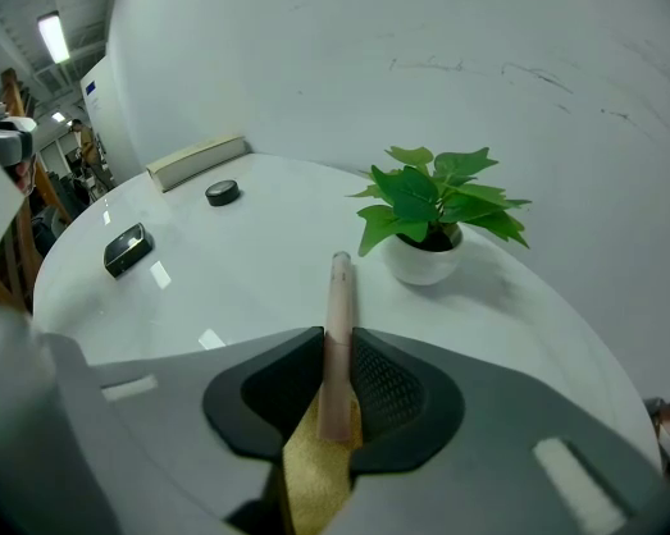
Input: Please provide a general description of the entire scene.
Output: A gripper with dark jaws is positioned around a slim pinkish tube over a glossy white table. A leafy green plant in a white pot, a long pale box, and two small dark objects also rest on the table. A pale wall stands behind it, and a room with ceiling lights and a person is visible in the background at the left.
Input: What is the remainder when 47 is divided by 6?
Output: The remainder is 5.
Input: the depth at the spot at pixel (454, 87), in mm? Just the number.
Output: 144
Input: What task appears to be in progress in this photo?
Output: The gripper appears to be grasping or handling a slim pinkish tube at a white table.
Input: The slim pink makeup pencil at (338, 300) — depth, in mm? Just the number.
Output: 136
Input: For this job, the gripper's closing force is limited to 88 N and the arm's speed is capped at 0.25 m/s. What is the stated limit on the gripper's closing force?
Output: 88 N
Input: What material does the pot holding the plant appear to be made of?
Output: The pot appears to be made of smooth white ceramic or plastic.
